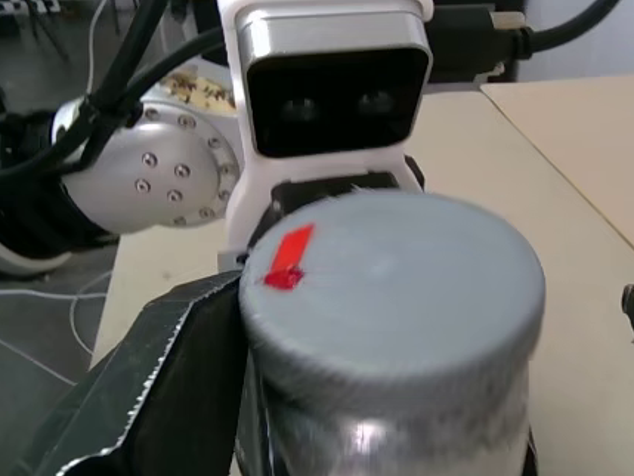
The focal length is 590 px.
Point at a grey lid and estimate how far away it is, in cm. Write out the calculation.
Pixel: (413, 312)
Edge pixels: (241, 304), (543, 304)
Span in the image = 543 − 241 = 302 px
Actual span ≈ 4.4 cm
Depth = focal length × actual span ÷ span in the image = 590 × 4.4 ÷ 302 = 8.6 cm
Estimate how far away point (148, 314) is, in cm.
7.5
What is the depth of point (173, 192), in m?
0.23
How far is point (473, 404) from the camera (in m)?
0.08
